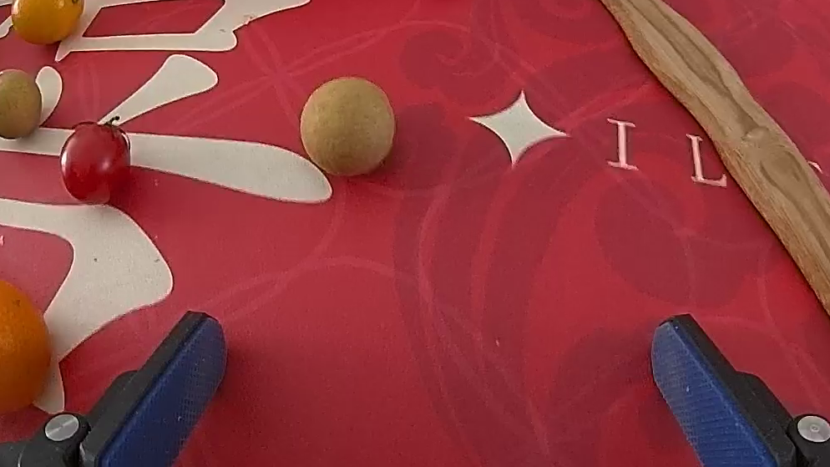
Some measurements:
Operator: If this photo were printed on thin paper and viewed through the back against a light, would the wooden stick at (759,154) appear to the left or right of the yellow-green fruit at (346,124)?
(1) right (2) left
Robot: 2
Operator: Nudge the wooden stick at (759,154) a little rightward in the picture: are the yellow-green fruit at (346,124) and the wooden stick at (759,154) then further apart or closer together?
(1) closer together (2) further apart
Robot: 2
